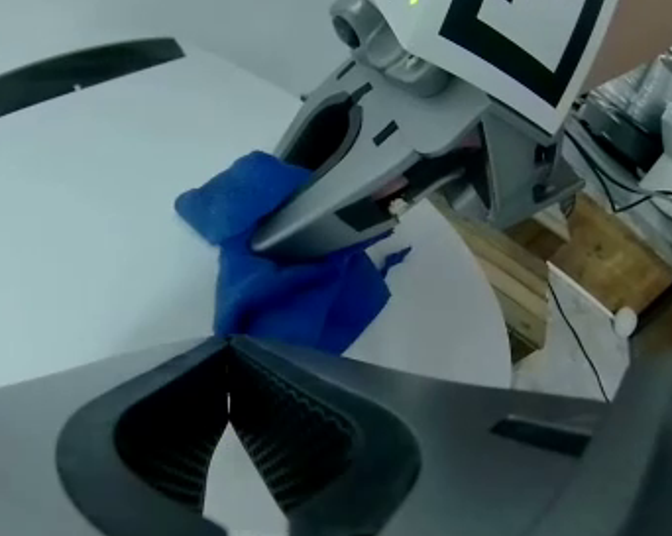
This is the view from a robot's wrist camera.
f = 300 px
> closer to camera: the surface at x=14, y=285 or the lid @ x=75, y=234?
The surface at x=14, y=285.
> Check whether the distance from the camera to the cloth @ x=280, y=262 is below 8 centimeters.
No.
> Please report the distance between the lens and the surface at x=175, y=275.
Approx. 15.9 centimeters.
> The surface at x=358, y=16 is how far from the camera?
Approx. 9.8 centimeters.
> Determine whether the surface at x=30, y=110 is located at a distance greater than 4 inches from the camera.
Yes.
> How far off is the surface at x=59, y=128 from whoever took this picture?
Approx. 15.4 centimeters.
